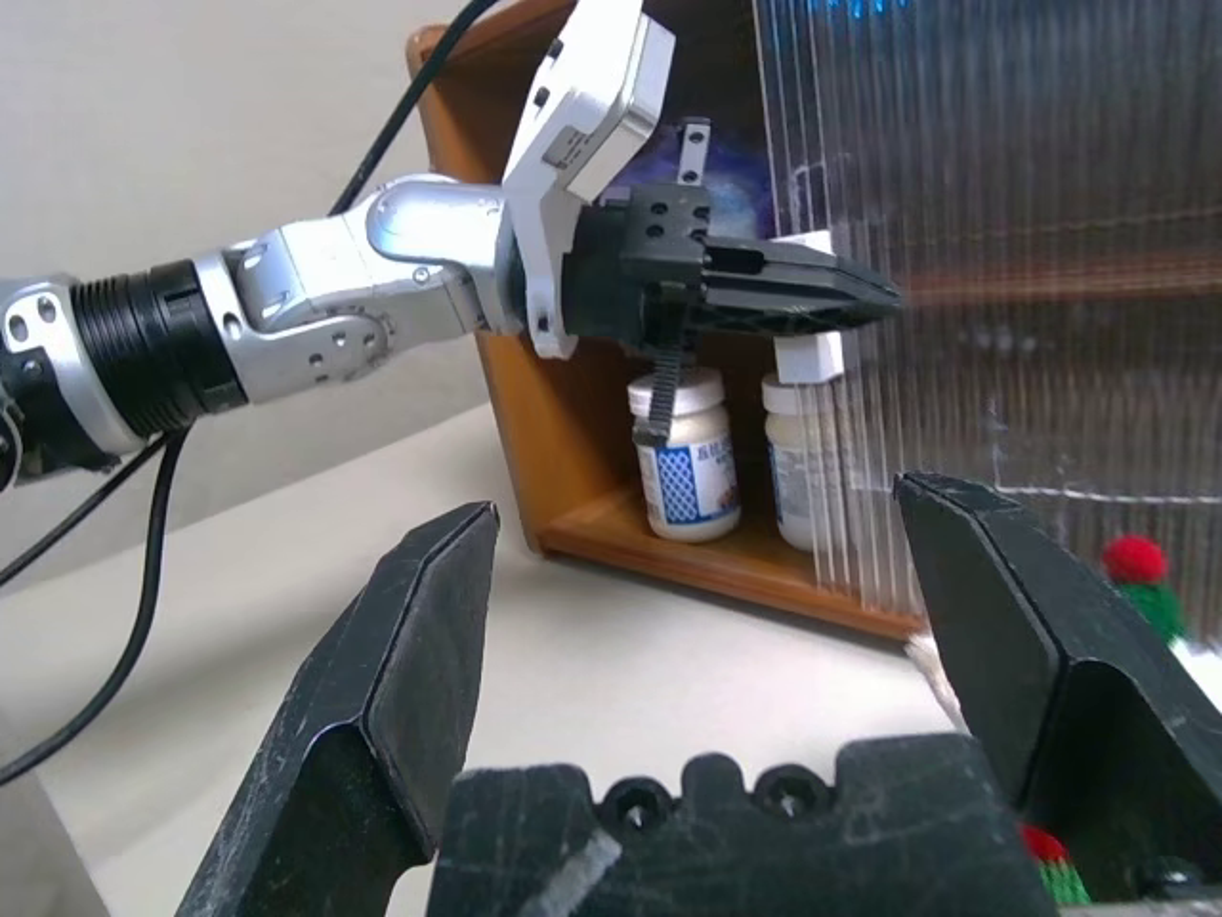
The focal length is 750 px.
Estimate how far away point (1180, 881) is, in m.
0.06
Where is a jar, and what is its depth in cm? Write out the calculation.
Pixel: (690, 478)
Opposite edges: (641, 462), (732, 450)
Span in pixels = sqrt((732 - 641)^2 + (462 - 450)^2) = 92 px
True span ≈ 5.2 cm
Depth = focal length * true span / span in pixels = 750 * 5.2 / 92 = 42.4 cm
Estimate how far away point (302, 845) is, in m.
0.06
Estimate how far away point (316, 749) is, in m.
0.06
